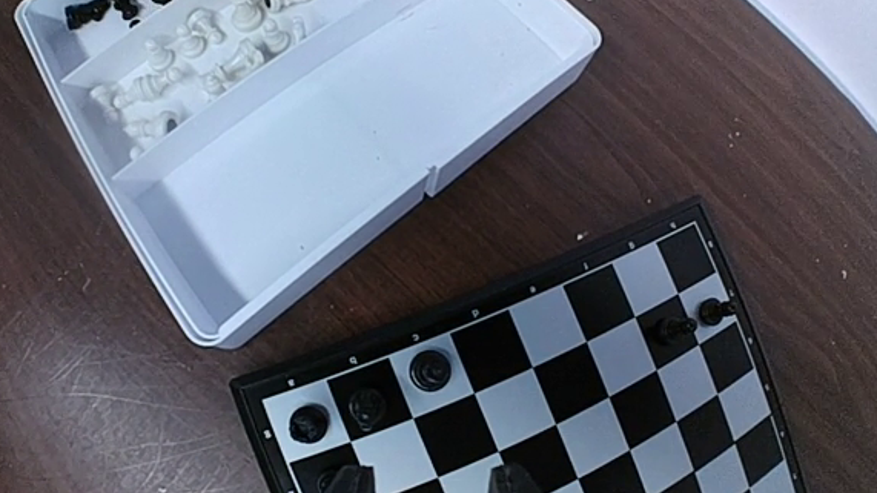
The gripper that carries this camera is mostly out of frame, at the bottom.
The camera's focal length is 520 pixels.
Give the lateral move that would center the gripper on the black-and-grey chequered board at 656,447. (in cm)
12.0 cm right

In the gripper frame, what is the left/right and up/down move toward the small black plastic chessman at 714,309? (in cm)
15.9 cm right and 6.4 cm down

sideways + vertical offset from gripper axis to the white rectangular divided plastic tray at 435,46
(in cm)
0.5 cm right and 5.6 cm up

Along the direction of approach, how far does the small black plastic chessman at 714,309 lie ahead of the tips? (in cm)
15.0 cm

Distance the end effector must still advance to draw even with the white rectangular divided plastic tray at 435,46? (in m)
0.262 m

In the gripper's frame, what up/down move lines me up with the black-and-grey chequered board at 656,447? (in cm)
12.1 cm down

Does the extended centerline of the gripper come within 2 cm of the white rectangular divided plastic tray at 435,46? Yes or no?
No

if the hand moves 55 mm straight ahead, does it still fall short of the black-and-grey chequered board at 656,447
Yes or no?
Yes

